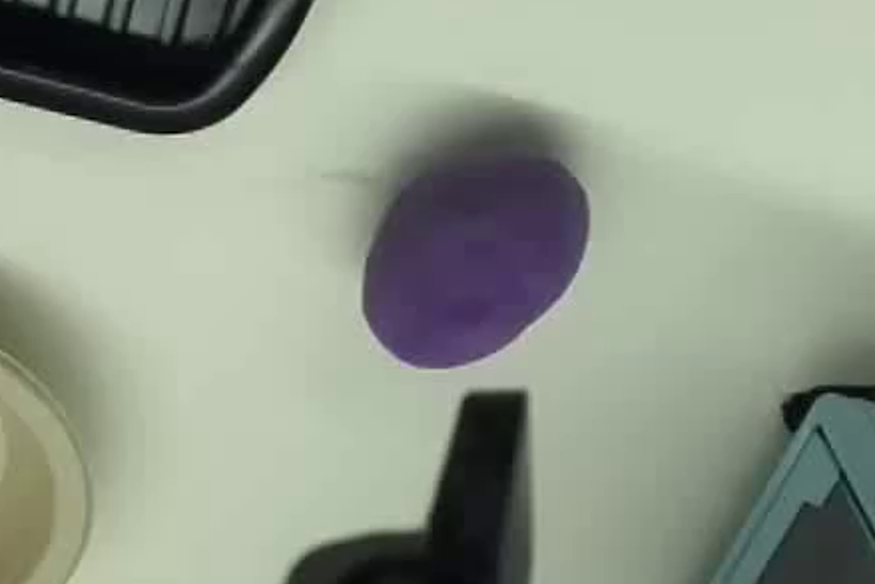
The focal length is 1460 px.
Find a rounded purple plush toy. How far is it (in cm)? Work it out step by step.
Location: (477, 250)
Opposite edges: (367, 262), (581, 262)
Size in pixels = 581 - 367 = 214 px
Real size ~ 7.4 cm
Depth = focal length * real size / size in pixels = 1460 * 7.4 / 214 = 50.5 cm
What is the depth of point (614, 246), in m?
0.57
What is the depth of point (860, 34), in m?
0.55
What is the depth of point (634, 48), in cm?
53.2
